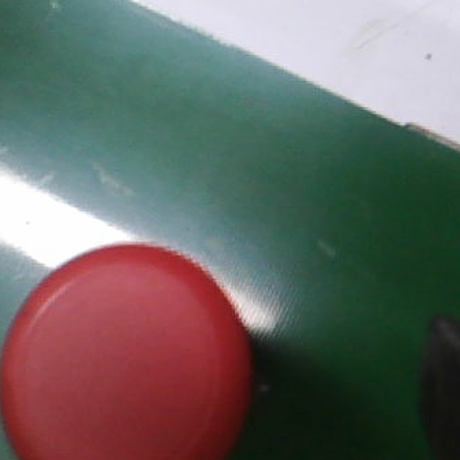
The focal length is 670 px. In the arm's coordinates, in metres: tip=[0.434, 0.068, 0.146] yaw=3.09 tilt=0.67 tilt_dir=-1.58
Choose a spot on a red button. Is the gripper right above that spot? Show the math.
Red button: pixel (127, 378)
Where the gripper would land: (215, 375)
Gap right in the image: about -0.013 m
Gap up in the image: about -0.001 m
Image right, in the arm's axes = (cos(yaw), sin(yaw)) = (cos(3.09), sin(3.09)) = (-0.999, 0.052)
Image up, in the arm's axes = (-sin(yaw), cos(yaw)) = (-0.052, -0.999)
Move = gap right * image right + gap up * image up = -0.013 * (-0.999, 0.052) + (-0.001) * (-0.052, -0.999) = (0.013, 0.000) m
New position = tip + move = (0.434, 0.068) + (0.013, 0.000) = (0.447, 0.068) m
Length of the move = sqrt(0.013^2 + 0.000^2) = 0.013 m
Lined up (within 0.02 m)? 0.013 < 0.02, so yes
